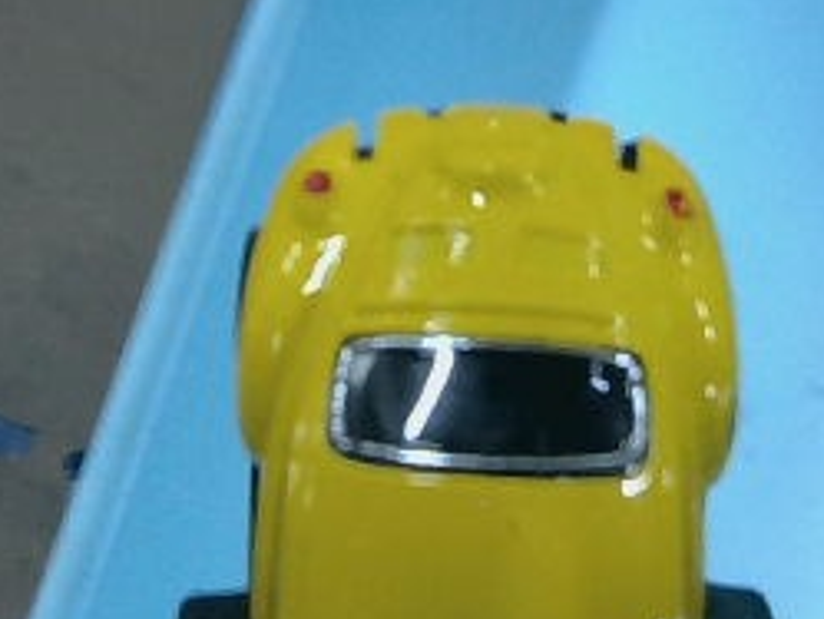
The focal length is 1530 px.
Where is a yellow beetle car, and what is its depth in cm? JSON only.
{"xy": [484, 316], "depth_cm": 13.9}
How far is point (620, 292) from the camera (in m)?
0.142
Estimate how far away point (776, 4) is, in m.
0.319
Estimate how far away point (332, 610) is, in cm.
13.7
